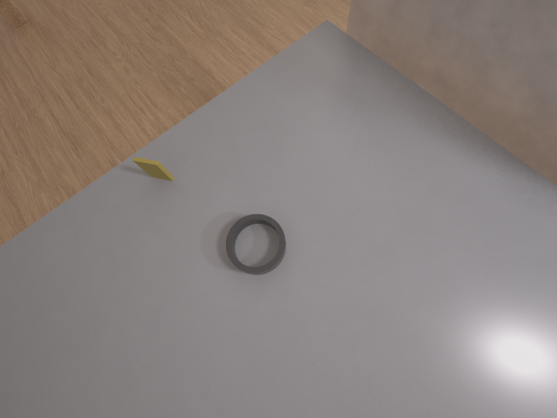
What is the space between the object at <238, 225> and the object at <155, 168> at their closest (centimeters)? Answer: 15.5 cm
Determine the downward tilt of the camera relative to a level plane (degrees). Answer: 69°
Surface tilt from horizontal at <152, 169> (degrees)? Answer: 90°
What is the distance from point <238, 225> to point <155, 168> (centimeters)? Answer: 17.3 cm
